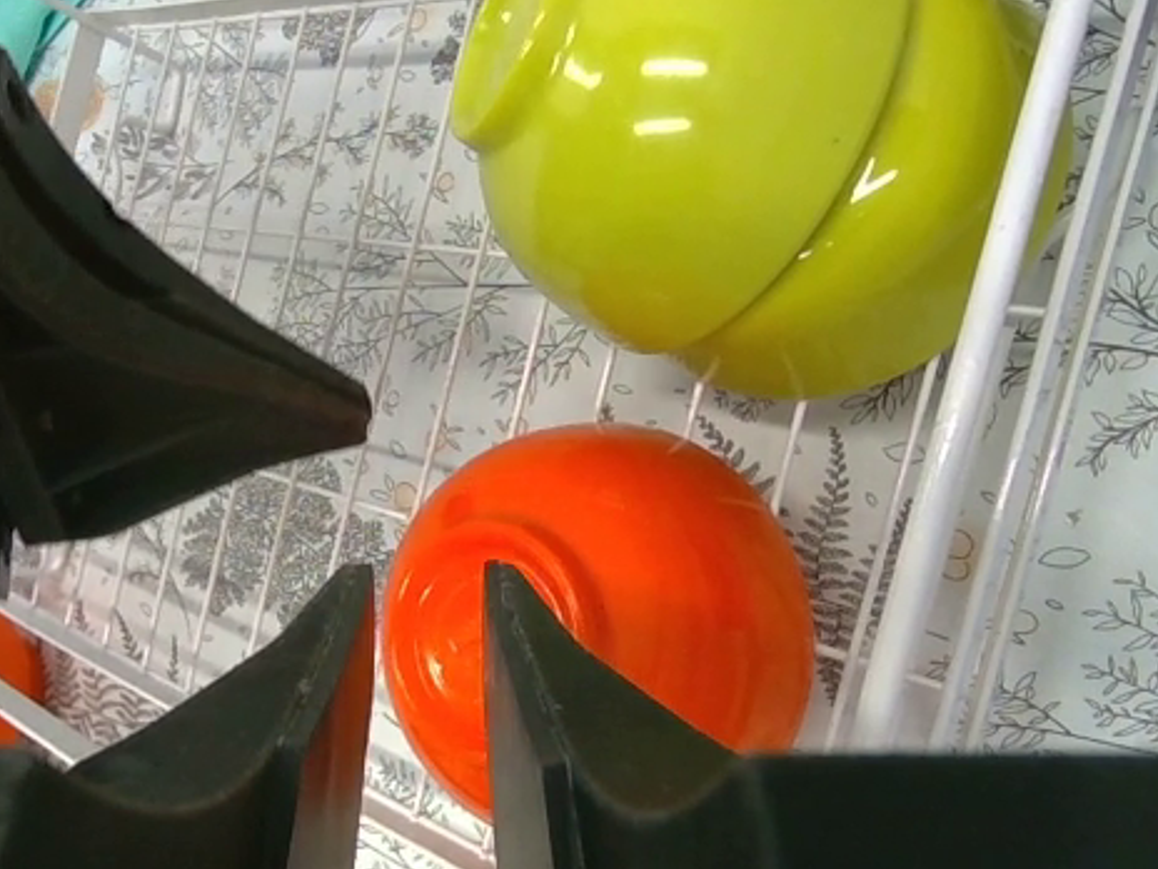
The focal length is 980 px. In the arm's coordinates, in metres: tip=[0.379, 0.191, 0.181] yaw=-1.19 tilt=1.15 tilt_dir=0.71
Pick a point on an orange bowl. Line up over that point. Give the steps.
Orange bowl: pixel (652, 550)
Spot straight below the gripper: (617, 599)
Error right in the image ≈ 0.004 m
Error up in the image ≈ 0.011 m
Image right, in the arm's axes = (cos(yaw), sin(yaw)) = (cos(-1.19), sin(-1.19)) = (0.372, -0.928)
Image up, in the arm's axes = (-sin(yaw), cos(yaw)) = (0.928, 0.372)
Move = error right × image right + error up × image up = 0.004 × (0.372, -0.928) + 0.011 × (0.928, 0.372) = (0.012, 0.000) m
New position = tip + move = (0.379, 0.191) + (0.012, 0.000) = (0.391, 0.191) m
Distance to move = √(0.012² + 0.000²) = 0.012 m
Lined up before the move (within 0.02 m)? 0.012 < 0.02, so yes
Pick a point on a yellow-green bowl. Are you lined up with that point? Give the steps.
Yellow-green bowl: pixel (675, 73)
Spot straight below the gripper: (617, 599)
Error right in the image ≈ 0.028 m
Error up in the image ≈ 0.096 m
Image right, in the arm's axes = (cos(yaw), sin(yaw)) = (cos(-1.19), sin(-1.19)) = (0.372, -0.928)
Image up, in the arm's axes = (-sin(yaw), cos(yaw)) = (0.928, 0.372)
Move = error right × image right + error up × image up = 0.028 × (0.372, -0.928) + 0.096 × (0.928, 0.372) = (0.100, 0.010) m
New position = tip + move = (0.379, 0.191) + (0.100, 0.010) = (0.479, 0.201) m
Distance to move = √(0.100² + 0.010²) = 0.100 m
Lined up (within 0.02 m)? 0.100 ≥ 0.02, so no
